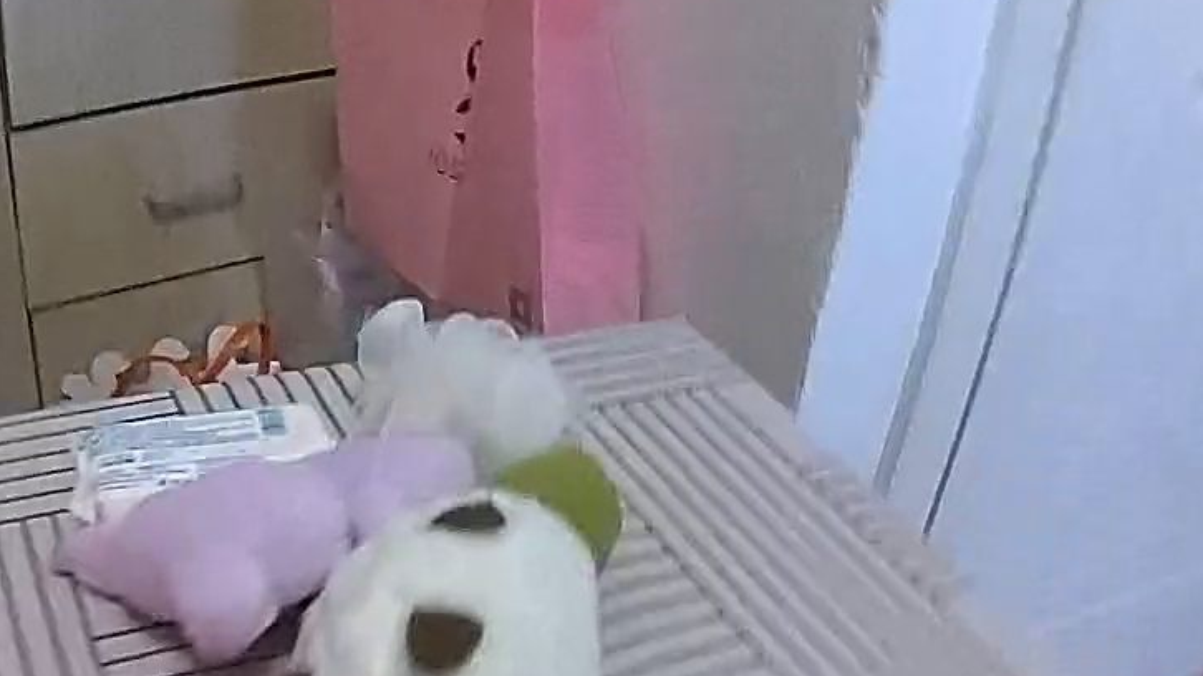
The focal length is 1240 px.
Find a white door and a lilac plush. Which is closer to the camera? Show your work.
White door: at (1198, 141), depth ≈ 71.9 cm
Lilac plush: at (254, 547), depth ≈ 30.1 cm
Comparison: 30.1 < 71.9
Answer: lilac plush
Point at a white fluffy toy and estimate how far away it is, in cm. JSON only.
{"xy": [469, 373], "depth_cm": 39.4}
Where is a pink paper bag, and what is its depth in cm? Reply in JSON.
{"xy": [494, 125], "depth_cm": 82.4}
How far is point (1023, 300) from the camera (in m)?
0.73
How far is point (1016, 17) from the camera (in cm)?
61.1
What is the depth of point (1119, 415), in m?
0.85
